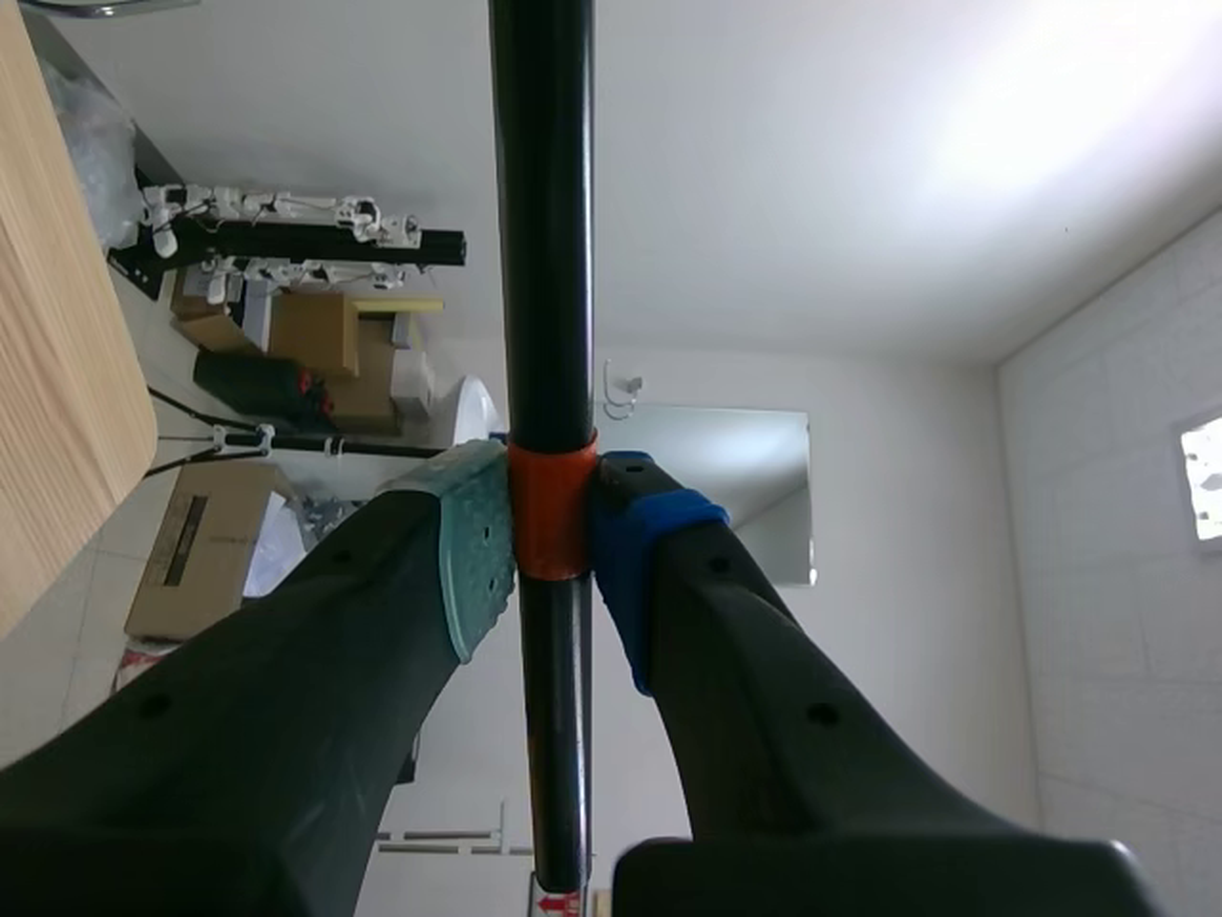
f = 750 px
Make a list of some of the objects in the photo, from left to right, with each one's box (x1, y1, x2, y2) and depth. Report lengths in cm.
1. clear plastic bag: [40, 61, 143, 250]; 147.5 cm
2. cardboard box: [124, 462, 292, 640]; 193.4 cm
3. cardboard box: [170, 266, 262, 353]; 197.5 cm
4. cardboard box: [267, 294, 359, 380]; 219.5 cm
5. cardboard box: [327, 321, 401, 436]; 231.6 cm

